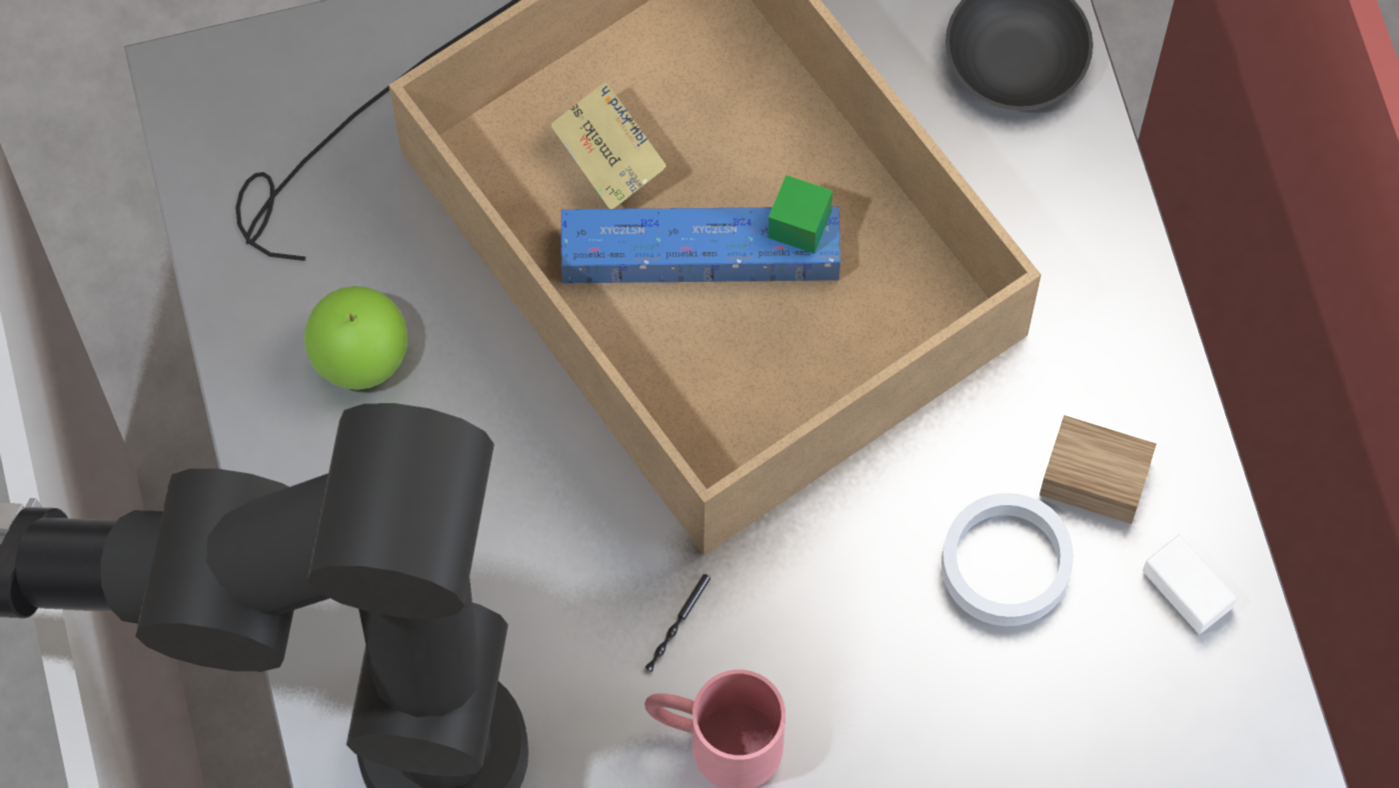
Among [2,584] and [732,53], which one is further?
[732,53]

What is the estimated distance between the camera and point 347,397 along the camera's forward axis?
112.88 inches

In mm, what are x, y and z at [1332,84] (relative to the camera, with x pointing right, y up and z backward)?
(491, 240, -2971)

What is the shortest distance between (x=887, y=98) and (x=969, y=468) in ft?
0.922

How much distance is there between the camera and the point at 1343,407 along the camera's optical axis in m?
3.172

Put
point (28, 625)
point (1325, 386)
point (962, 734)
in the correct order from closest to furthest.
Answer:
1. point (962, 734)
2. point (1325, 386)
3. point (28, 625)

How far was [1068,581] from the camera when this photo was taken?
9.186 feet

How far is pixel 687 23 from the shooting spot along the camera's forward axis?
117.03 inches

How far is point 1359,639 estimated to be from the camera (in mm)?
3305

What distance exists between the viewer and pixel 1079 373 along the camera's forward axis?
2874mm

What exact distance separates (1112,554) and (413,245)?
57.7 cm

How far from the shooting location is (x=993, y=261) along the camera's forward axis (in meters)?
2.828

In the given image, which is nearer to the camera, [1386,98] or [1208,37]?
[1386,98]

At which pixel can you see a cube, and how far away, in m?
[799, 214], 2.836 m

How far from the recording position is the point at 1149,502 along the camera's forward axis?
2.838 metres

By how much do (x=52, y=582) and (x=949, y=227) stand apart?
790 millimetres

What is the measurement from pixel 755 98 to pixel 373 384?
377 mm

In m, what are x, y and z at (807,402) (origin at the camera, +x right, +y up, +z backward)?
(0.081, -0.006, -2.863)
